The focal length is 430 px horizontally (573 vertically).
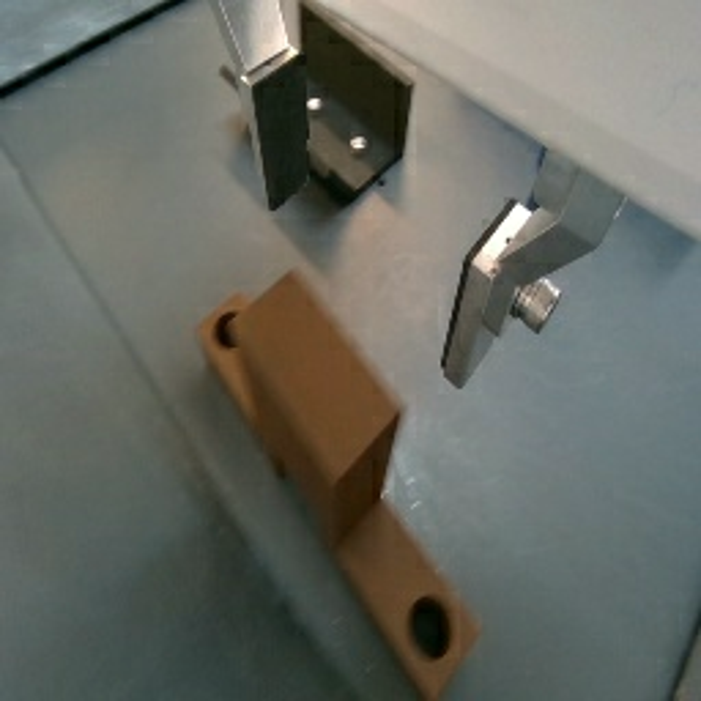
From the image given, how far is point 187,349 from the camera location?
26.9cm

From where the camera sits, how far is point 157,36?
0.40 m

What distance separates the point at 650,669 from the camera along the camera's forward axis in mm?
204

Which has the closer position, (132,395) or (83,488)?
(83,488)

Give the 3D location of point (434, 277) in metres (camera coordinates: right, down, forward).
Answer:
(0.063, -0.038, 0.296)

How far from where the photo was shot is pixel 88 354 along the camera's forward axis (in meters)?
0.24

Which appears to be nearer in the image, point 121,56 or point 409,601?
point 409,601

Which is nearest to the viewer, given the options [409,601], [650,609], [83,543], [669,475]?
[83,543]

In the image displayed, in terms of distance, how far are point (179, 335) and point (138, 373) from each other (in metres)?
0.03

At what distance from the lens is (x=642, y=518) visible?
0.23 metres

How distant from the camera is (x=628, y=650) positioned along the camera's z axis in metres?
0.21

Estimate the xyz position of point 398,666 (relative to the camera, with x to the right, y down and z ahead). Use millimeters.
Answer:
(27, 113, 202)

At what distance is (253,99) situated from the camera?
5.49 inches

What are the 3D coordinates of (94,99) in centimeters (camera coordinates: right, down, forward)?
(-21.4, -16.2, 36.5)

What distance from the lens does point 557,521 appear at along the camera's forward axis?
0.759 feet

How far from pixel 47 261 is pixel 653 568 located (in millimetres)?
376

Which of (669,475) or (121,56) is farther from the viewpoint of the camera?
(121,56)

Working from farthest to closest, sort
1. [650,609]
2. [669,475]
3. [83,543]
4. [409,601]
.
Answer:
[669,475]
[650,609]
[409,601]
[83,543]

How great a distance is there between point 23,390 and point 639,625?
1.016ft

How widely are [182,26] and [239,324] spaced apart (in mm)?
363

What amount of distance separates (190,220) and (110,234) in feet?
0.18

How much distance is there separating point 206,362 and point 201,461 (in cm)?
4.9

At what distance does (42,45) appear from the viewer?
1.224 feet
